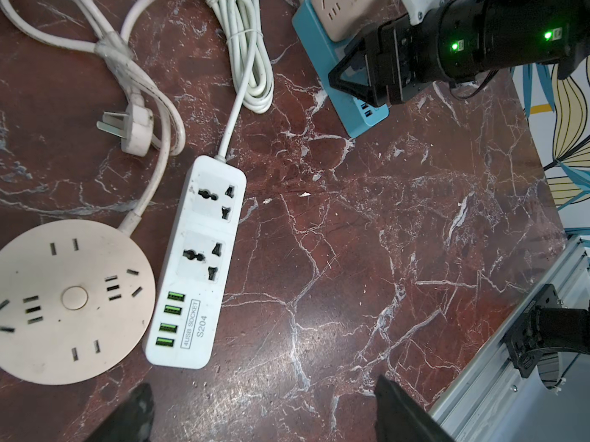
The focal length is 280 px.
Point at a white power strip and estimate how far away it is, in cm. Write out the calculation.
Position in the image: (206, 225)
Edge pixels: (165, 257), (227, 270)
Size in pixels = √((227 − 165)² + (270 − 257)²) = 63 px
Real size ≈ 5.0 cm
Depth = focal length × real size ÷ size in pixels = 280 × 5.0 ÷ 63 = 22.2 cm
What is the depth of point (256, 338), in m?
0.273
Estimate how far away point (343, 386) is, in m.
0.310
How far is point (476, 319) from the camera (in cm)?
43.7
